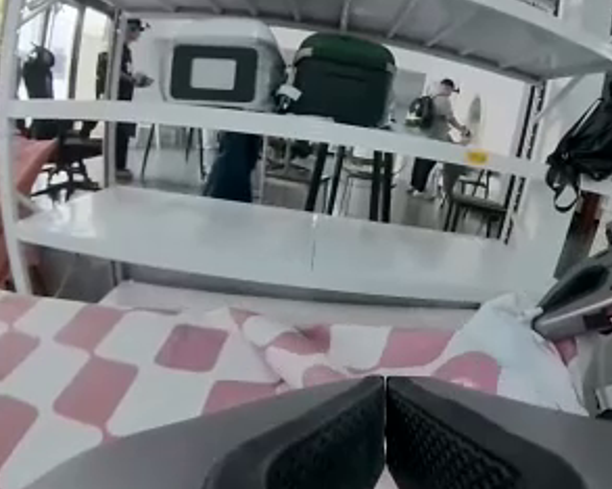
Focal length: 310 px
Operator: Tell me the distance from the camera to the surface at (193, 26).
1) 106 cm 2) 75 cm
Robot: 2
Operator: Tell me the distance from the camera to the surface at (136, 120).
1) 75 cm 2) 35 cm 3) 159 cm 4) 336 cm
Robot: 1
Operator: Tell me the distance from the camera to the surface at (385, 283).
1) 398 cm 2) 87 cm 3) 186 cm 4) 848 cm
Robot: 2
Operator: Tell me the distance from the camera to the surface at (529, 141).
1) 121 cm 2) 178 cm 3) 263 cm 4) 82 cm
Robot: 1
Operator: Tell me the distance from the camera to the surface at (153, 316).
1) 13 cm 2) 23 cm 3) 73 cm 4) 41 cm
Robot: 4
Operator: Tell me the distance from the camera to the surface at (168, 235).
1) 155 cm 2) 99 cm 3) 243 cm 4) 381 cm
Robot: 2
